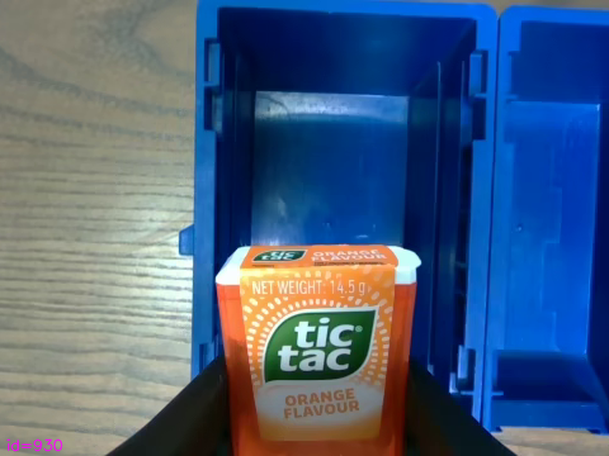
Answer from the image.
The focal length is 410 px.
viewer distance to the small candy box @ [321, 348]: 7.8 cm
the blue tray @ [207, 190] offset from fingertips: left by 3.6 cm, up by 2.7 cm and forward by 5.1 cm
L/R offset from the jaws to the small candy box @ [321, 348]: right by 0.3 cm
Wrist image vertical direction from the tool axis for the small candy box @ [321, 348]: up
